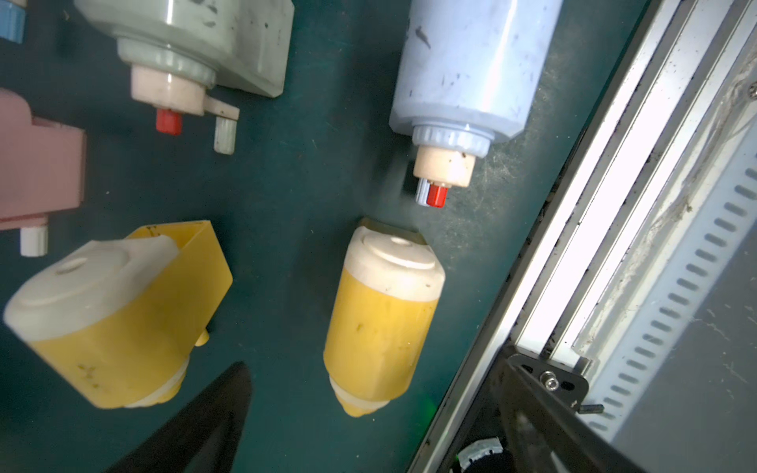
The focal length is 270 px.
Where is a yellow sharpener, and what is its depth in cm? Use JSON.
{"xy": [380, 324], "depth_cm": 10.8}
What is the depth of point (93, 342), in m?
0.107
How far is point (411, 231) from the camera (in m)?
0.187
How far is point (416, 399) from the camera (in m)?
0.214
